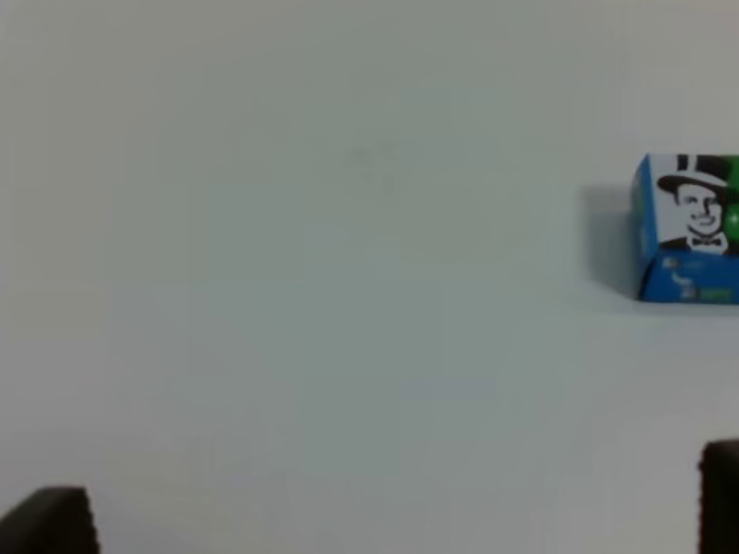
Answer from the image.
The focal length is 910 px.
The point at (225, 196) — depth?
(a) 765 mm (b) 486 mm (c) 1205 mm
(b) 486 mm
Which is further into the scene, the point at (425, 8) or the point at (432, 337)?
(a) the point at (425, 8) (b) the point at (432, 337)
(a) the point at (425, 8)
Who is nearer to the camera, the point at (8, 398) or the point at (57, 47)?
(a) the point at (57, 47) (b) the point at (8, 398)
(b) the point at (8, 398)
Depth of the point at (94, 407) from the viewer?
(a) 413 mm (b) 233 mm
(a) 413 mm
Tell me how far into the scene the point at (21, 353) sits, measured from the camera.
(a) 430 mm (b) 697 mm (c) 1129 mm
(a) 430 mm
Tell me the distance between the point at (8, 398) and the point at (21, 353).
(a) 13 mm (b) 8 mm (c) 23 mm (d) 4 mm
(c) 23 mm
